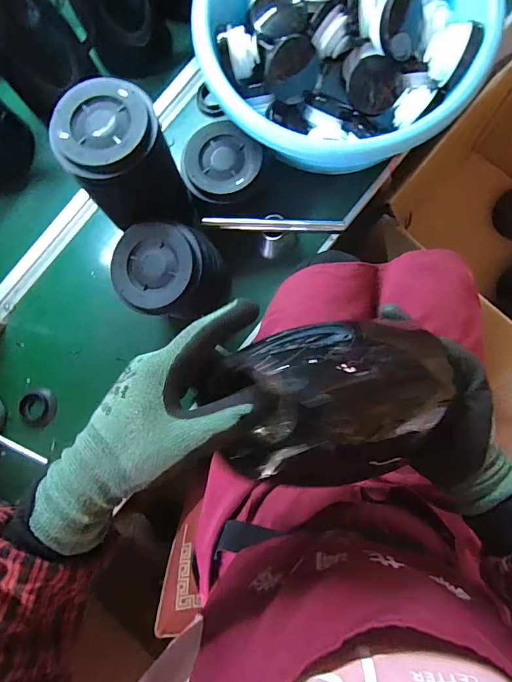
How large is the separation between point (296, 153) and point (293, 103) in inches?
3.14

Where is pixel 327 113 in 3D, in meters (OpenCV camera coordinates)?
(0.098, -0.310, 0.558)

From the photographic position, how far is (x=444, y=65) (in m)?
0.535

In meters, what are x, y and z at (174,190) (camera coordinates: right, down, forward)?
(-0.111, -0.206, 0.559)

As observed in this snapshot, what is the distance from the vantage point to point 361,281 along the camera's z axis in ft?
1.738

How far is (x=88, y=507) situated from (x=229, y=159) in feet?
1.530

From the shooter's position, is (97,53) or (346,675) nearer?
(346,675)

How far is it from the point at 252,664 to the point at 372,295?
44.7 centimetres

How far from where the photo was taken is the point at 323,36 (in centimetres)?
53.4

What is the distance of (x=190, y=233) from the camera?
0.506 m

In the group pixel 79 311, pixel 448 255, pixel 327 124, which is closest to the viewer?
pixel 448 255

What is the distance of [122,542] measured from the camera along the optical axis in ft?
3.759

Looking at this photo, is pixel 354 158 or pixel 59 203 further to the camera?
pixel 59 203

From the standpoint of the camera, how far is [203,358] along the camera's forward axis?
0.968 ft

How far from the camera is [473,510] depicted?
0.341 meters

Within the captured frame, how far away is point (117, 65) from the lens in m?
0.585

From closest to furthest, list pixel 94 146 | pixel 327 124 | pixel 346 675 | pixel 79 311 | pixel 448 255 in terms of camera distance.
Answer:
pixel 346 675 → pixel 94 146 → pixel 448 255 → pixel 327 124 → pixel 79 311

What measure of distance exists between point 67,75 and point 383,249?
528mm

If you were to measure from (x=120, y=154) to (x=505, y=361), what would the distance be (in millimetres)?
627

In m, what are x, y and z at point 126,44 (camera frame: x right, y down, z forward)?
(-0.182, -0.416, 0.572)

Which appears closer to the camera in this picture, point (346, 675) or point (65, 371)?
point (346, 675)

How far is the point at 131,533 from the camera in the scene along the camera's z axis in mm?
1165

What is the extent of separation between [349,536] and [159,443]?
20.6 centimetres
